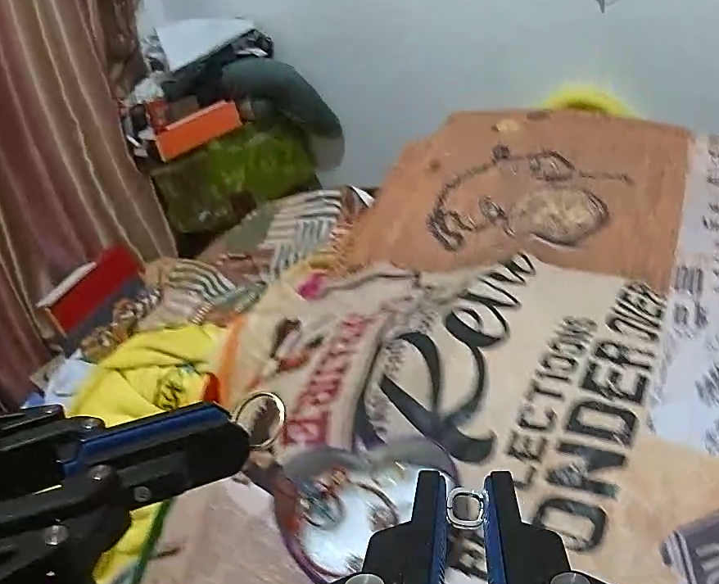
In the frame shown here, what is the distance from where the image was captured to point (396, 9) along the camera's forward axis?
1.430 metres

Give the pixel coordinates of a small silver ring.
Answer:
(468,506)

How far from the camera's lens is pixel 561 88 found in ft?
4.242

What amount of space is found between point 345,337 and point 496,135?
46.0cm

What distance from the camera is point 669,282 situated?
427mm

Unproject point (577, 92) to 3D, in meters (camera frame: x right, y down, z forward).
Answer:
(0.587, -0.591, 1.269)

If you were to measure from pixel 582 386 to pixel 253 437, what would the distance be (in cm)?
23.3

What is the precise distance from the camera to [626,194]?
0.573 m

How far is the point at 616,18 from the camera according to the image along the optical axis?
1.088 m

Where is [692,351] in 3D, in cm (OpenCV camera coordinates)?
(23.0, 3.6, 29.6)

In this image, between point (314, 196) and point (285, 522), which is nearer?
point (285, 522)

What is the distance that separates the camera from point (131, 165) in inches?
69.53

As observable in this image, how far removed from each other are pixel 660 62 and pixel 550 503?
4.315ft

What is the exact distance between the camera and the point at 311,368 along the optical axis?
1.300ft

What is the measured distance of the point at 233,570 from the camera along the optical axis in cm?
25.6

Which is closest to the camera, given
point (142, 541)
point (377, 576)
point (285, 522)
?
point (377, 576)

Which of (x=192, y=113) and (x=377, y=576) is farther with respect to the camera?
(x=192, y=113)

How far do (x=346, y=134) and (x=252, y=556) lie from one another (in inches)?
67.31
